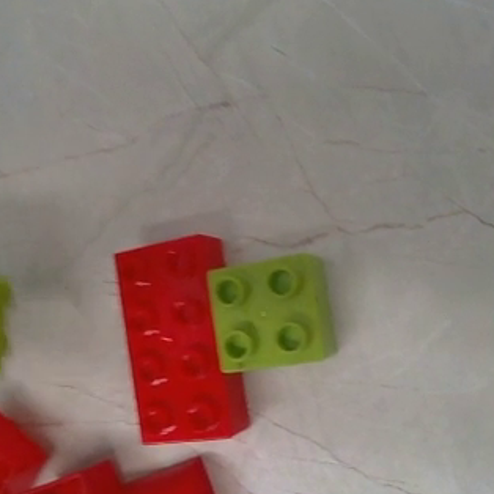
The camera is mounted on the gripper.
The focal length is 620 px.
(1) With x increasing toward the image's left edge, which of the lime square or the long red brick located at [178, 340] has the larger x?
Solution: the long red brick
(2) Which way do you tap the long red brick located at [178, 340], right or left in this view, to open the gap between it and the lime square?
Solution: left
